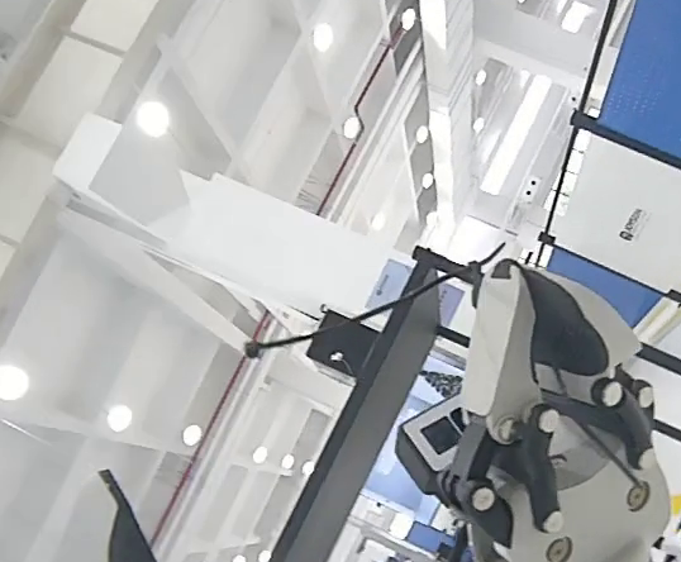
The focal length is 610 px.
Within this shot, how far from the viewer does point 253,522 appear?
16.346ft

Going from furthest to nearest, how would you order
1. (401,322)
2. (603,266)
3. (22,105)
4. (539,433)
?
(603,266), (22,105), (401,322), (539,433)

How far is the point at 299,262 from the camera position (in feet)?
10.24

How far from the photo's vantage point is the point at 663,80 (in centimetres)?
228.9

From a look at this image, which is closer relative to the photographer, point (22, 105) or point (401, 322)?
point (401, 322)

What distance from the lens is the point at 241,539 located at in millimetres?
4929

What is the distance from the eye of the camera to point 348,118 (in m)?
4.76

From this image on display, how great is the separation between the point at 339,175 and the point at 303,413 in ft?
6.17

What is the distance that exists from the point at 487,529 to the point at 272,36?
415.7 centimetres

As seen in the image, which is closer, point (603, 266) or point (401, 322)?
point (401, 322)

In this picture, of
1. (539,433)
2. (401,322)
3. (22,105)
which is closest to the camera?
(539,433)

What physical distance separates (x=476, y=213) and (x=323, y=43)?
5.616 feet

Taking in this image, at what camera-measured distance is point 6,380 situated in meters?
3.23

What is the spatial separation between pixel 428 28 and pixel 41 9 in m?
2.69

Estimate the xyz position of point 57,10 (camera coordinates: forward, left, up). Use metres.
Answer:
(3.012, 1.188, 1.127)

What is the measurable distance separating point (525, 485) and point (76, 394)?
152.13 inches

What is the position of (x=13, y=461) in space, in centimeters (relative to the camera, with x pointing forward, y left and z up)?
(342.0, 172.4, -96.1)

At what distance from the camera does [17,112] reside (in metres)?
2.98

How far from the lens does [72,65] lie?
298.1 cm

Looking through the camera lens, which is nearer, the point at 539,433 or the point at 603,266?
the point at 539,433

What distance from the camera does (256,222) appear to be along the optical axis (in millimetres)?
3220

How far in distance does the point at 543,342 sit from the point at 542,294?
1.7cm

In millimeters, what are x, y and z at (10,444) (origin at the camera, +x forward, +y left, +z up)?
(3374, 1704, -860)
